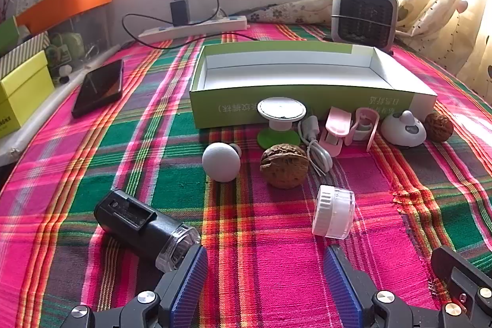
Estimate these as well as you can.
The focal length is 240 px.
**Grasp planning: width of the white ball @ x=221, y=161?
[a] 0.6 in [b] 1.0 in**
b

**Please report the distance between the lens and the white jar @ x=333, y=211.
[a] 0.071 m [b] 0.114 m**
b

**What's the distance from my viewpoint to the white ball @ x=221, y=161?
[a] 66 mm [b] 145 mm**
b

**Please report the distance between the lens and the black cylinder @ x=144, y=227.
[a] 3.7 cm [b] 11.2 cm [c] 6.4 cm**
b

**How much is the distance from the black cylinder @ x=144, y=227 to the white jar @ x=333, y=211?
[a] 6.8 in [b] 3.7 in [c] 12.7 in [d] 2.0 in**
b

